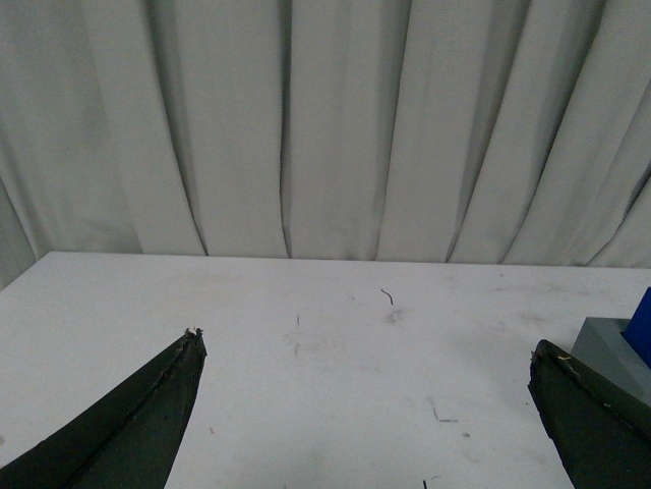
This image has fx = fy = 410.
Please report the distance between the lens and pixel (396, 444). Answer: approximately 362 mm
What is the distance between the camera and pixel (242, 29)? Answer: approximately 425 mm
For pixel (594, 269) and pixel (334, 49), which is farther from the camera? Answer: pixel (594, 269)
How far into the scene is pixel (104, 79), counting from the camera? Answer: approximately 452 mm
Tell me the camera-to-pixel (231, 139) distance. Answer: approximately 496 mm
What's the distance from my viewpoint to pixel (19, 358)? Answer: approximately 438 mm
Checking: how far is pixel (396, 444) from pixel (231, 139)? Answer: approximately 382 mm
